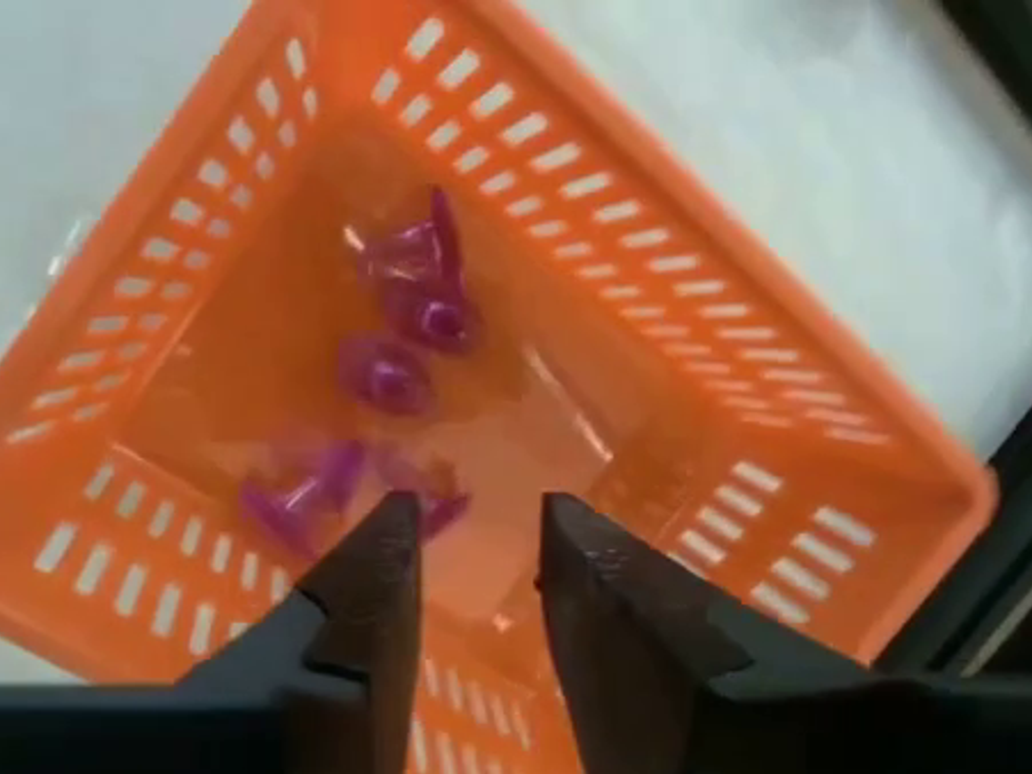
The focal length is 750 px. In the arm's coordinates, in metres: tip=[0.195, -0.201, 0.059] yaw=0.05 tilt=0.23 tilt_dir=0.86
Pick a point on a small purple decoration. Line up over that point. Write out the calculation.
Small purple decoration: at (380, 367)
Where the gripper would land: (429, 438)
Error right in the image ≈ -0.011 m
Error up in the image ≈ 0.016 m
Image right, in the arm's axes = (cos(yaw), sin(yaw)) = (cos(0.05), sin(0.05)) = (0.999, 0.050)
Image up, in the arm's axes = (-sin(yaw), cos(yaw)) = (-0.050, 0.999)
Move = error right × image right + error up × image up = -0.011 × (0.999, 0.050) + 0.016 × (-0.050, 0.999) = (-0.012, 0.015) m
New position = tip + move = (0.195, -0.201) + (-0.012, 0.015) = (0.183, -0.186) m
Distance to move = √((-0.012)² + 0.015²) = 0.019 m
Already lined up (within 0.02 m)? 0.019 < 0.02, so yes
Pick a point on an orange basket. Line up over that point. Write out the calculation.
Orange basket: at (667, 390)
Where the gripper would land: (429, 438)
Error right in the image ≈ 0.057 m
Error up in the image ≈ 0.008 m
Image right, in the arm's axes = (cos(yaw), sin(yaw)) = (cos(0.05), sin(0.05)) = (0.999, 0.050)
Image up, in the arm's axes = (-sin(yaw), cos(yaw)) = (-0.050, 0.999)
Move = error right × image right + error up × image up = 0.057 × (0.999, 0.050) + 0.008 × (-0.050, 0.999) = (0.057, 0.011) m
New position = tip + move = (0.195, -0.201) + (0.057, 0.011) = (0.252, -0.190) m
Distance to move = √(0.057² + 0.011²) = 0.058 m
Already lined up (within 0.02 m)? 0.058 ≥ 0.02, so no
